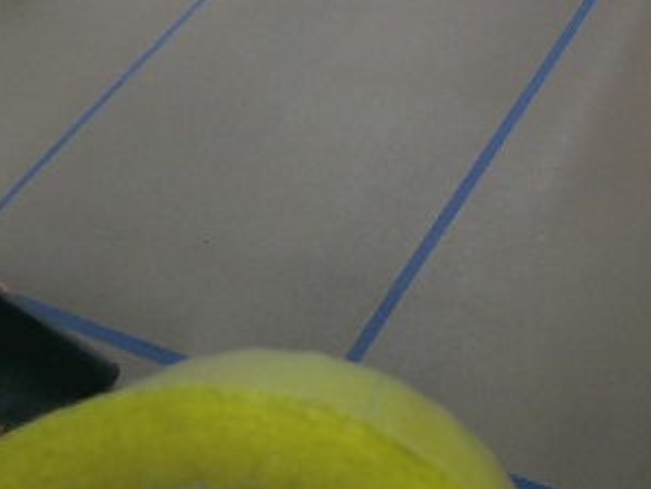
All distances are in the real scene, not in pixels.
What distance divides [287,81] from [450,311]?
0.985 feet

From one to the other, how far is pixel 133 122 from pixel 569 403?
48.6 centimetres

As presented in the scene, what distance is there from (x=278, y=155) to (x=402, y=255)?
0.534 ft

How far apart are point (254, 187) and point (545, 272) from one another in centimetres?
24.3

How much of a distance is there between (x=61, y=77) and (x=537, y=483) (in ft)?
2.171

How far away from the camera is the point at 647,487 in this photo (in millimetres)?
418

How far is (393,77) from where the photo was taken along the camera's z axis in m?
0.711

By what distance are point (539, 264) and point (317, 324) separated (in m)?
0.131

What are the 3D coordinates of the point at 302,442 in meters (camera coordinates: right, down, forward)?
(-0.003, 0.026, 0.133)

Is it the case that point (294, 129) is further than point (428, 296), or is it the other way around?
point (294, 129)

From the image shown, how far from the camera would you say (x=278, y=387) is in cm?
14.4

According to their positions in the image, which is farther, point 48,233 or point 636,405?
point 48,233

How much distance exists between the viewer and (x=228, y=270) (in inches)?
25.44

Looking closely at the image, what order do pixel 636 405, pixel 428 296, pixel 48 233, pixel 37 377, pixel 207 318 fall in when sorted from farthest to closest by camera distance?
pixel 48 233 → pixel 207 318 → pixel 428 296 → pixel 636 405 → pixel 37 377

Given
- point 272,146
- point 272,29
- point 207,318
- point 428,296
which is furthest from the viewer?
point 272,29

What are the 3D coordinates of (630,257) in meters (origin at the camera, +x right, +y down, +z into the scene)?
(0.157, 0.007, 0.503)

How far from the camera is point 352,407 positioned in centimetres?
14.2

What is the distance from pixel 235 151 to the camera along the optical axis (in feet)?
2.416

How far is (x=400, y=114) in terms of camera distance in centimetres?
67.8

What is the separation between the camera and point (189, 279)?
65.8 cm

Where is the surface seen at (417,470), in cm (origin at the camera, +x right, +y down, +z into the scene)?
(1.3, 3.0, 13.6)

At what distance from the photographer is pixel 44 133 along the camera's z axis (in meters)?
0.887

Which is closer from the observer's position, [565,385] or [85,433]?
[85,433]
